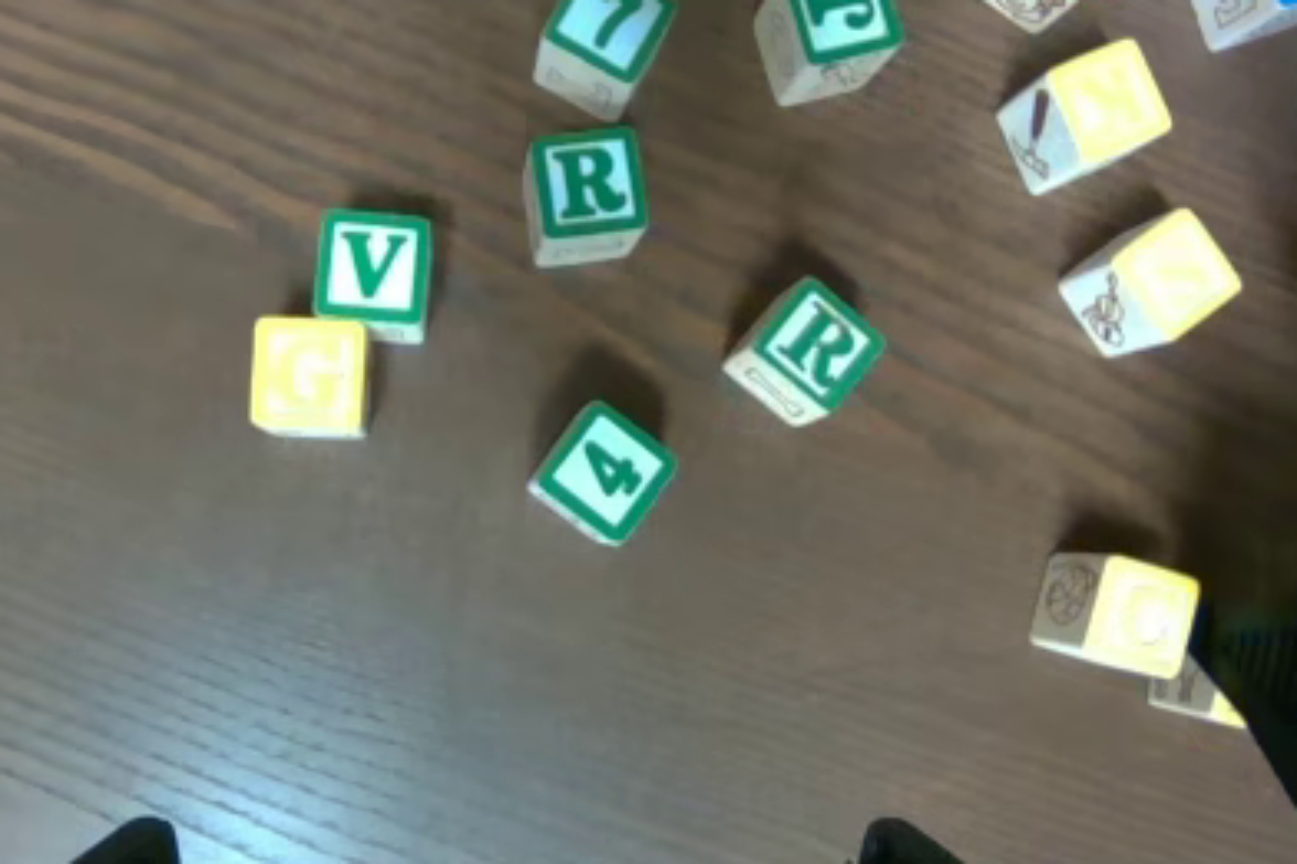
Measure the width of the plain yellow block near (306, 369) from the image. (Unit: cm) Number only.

3.1

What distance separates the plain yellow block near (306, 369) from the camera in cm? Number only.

29.4

